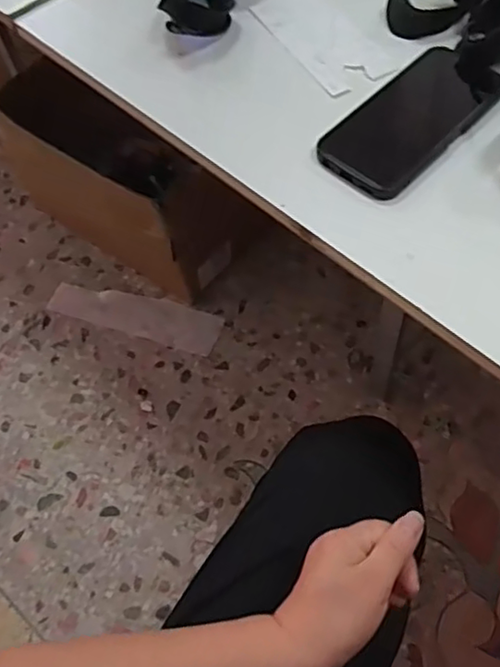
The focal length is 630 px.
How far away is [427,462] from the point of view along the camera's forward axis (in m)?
1.129

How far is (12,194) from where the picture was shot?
1.540m

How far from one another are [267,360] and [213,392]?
12.7 centimetres

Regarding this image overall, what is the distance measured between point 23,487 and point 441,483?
760 millimetres

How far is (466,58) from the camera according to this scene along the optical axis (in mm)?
539

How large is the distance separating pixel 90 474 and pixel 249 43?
0.843 metres

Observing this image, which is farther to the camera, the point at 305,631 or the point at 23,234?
the point at 23,234

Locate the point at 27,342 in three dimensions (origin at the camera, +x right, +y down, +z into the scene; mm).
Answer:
(-452, 20, 1330)

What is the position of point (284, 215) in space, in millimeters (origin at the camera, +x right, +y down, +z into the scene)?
(26, -89, 472)

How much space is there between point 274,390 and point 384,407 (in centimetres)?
21.8

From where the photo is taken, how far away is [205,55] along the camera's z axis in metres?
0.577

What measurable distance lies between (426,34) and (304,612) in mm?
495

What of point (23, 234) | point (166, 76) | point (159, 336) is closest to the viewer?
point (166, 76)

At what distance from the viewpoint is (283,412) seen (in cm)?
119.3

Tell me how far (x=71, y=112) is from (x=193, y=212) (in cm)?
33.9

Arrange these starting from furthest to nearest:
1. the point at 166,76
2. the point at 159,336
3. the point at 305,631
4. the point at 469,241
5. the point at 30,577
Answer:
the point at 159,336
the point at 30,577
the point at 166,76
the point at 469,241
the point at 305,631

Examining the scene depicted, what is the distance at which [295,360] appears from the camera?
1248mm

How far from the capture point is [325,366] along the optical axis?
1.227 metres

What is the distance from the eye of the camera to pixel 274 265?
1.367m

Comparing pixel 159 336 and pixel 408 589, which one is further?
pixel 159 336

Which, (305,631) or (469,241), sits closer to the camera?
(305,631)

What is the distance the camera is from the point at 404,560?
41.6 centimetres

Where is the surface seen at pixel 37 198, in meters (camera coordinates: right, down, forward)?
(-0.486, -0.310, 1.504)
